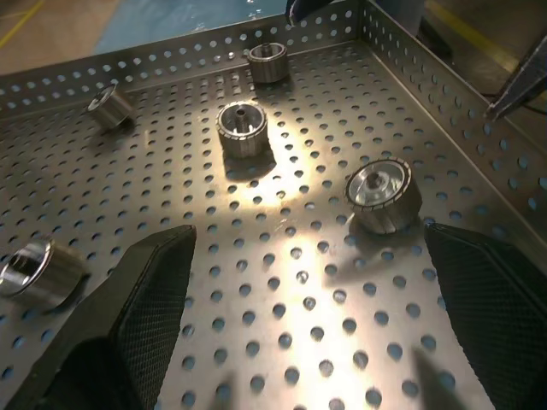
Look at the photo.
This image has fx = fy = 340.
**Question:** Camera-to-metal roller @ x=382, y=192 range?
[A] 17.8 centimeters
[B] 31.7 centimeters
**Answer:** A

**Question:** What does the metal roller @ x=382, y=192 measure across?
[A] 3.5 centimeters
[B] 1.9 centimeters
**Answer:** A

